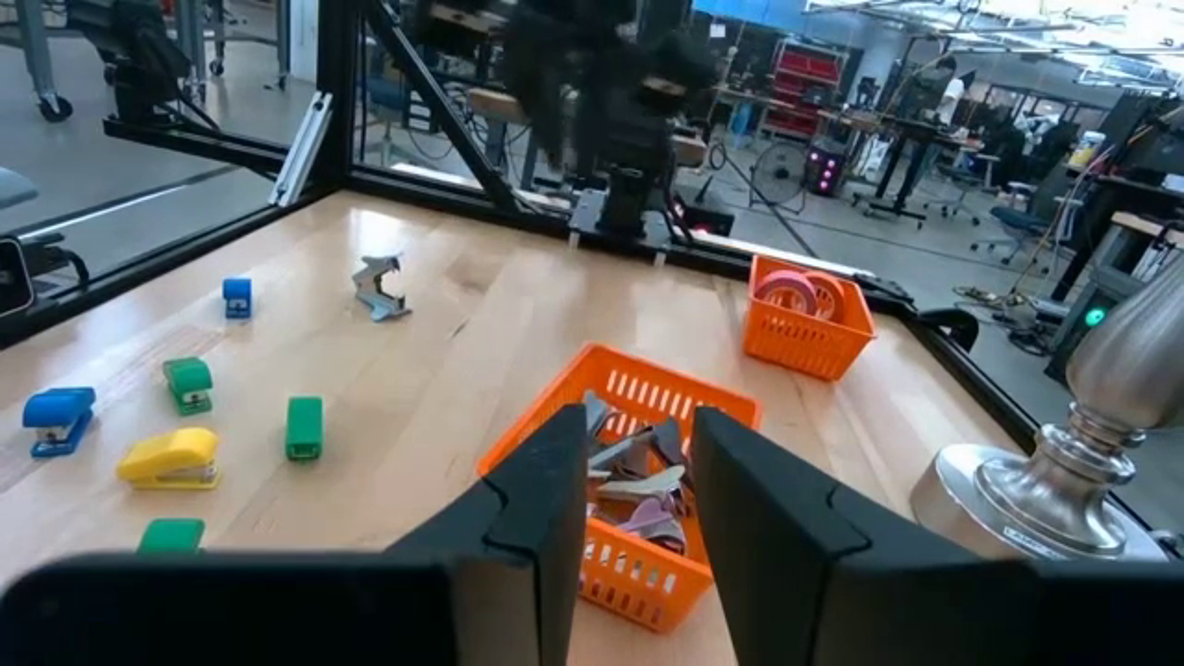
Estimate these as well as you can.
Tell me the width of the yellow stapler in the real world. Tell me briefly.
Answer: 26 millimetres
ok so the yellow stapler and the red tape roll located at [783, 289], which one is further away from the camera in this shot
Tell me briefly.
Answer: Probably the red tape roll.
Okay, and how long is the yellow stapler? Tell me briefly.
Answer: Roughly 39 millimetres.
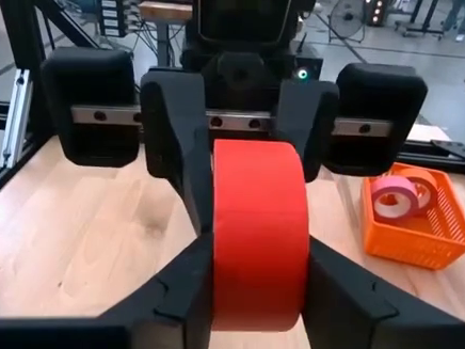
Tell me the width of the red tape roll located at [261, 241] in the real world. Tell me briefly.
Answer: 24 millimetres
ok so the red tape roll located at [261, 241] and the pink tape roll located at [394, 211], which one is further away from the camera in this shot
Tell me briefly.
Answer: Probably the pink tape roll.
Okay, and how long is the red tape roll located at [261, 241]? Tell me briefly.
Answer: Roughly 54 millimetres.
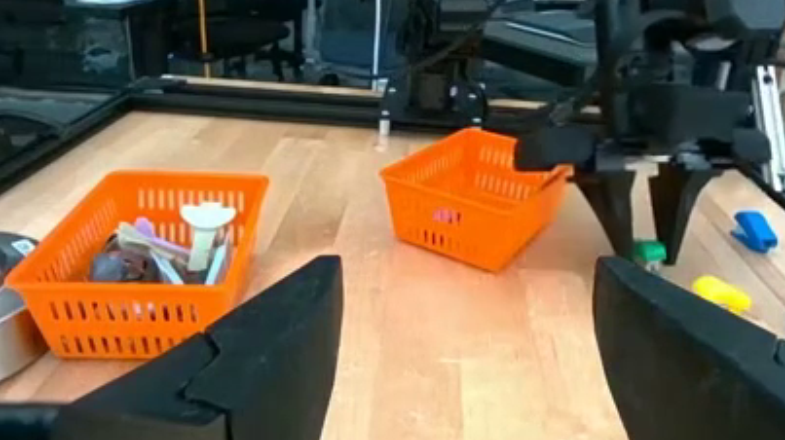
Tell me the width of the small orange basket located at [104, 320] in the real world. Tell me briefly.
Answer: 120 millimetres
